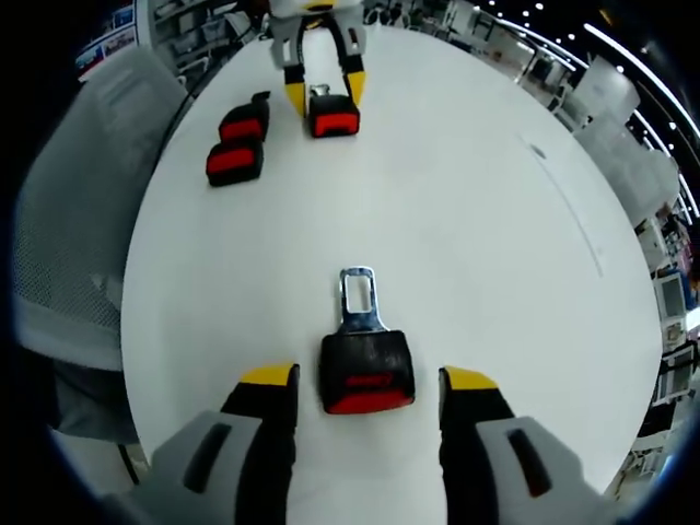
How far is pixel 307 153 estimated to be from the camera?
203mm

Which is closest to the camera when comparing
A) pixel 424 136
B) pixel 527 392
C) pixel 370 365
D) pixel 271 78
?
pixel 370 365

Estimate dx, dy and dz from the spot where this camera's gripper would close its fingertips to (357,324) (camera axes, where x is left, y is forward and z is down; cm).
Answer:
(0.4, 1.3, -2.7)

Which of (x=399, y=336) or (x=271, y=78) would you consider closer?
(x=399, y=336)

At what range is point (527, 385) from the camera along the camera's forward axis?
13.6 centimetres

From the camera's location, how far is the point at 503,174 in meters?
0.24

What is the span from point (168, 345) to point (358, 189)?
0.20 metres

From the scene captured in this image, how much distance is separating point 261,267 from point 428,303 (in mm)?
120

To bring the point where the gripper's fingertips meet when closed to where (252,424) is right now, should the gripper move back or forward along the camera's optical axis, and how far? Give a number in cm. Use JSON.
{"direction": "back", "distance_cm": 6.8}

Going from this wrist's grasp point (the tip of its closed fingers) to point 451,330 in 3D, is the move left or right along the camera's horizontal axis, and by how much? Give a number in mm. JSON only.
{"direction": "right", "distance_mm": 62}

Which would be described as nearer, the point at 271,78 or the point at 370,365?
the point at 370,365

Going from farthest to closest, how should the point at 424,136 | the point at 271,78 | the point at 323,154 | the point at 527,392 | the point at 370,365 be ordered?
the point at 271,78 > the point at 424,136 > the point at 323,154 > the point at 527,392 > the point at 370,365

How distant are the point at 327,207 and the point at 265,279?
75 millimetres

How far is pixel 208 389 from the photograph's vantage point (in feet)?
0.37

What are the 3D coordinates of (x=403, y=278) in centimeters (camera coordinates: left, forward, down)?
(-3.2, 16.2, 0.8)

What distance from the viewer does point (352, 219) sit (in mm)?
177

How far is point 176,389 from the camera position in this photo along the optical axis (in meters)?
0.11

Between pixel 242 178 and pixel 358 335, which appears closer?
pixel 358 335

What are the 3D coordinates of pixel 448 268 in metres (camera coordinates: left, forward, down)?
(-0.071, 0.170, 0.001)

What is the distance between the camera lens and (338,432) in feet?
0.38

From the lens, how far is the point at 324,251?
0.16 metres

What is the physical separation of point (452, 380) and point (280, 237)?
5.66 inches

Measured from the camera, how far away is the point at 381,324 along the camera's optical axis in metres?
0.14

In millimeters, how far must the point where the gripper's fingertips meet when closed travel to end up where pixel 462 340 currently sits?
75

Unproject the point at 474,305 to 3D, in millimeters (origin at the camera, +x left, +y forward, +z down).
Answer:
(-89, 160, 29)

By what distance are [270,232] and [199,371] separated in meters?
0.12

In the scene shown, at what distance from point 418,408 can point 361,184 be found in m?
0.18
